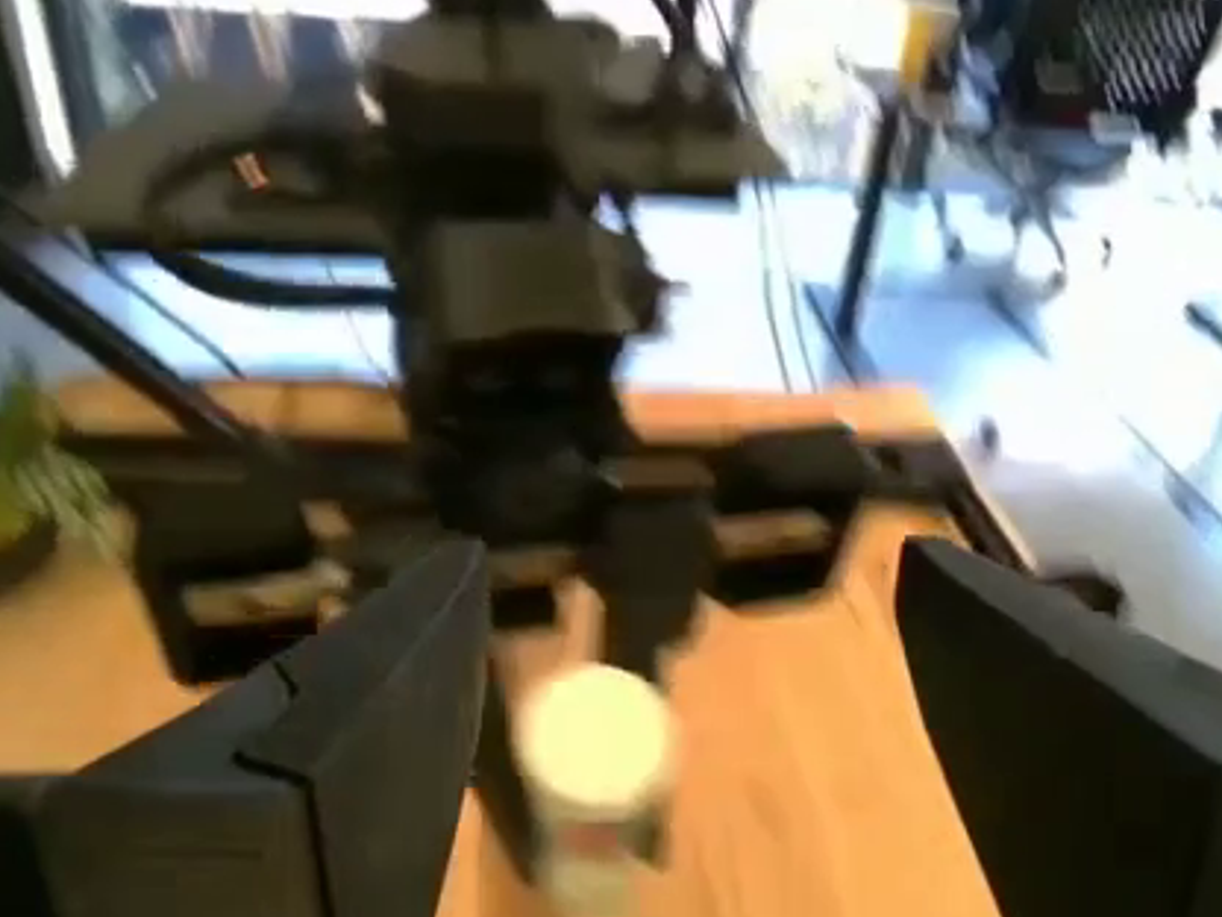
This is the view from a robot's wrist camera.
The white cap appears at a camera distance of 166mm.
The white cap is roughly 27mm across.
